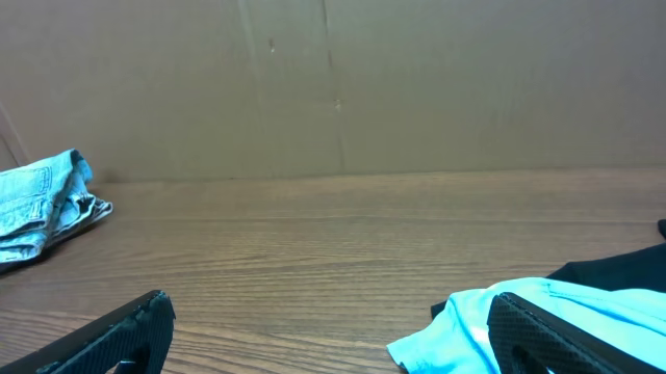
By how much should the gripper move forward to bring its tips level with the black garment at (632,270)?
19.1 centimeters
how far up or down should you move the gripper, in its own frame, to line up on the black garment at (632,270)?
down by 13.8 centimeters
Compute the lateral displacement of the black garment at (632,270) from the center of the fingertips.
right by 29.1 centimeters
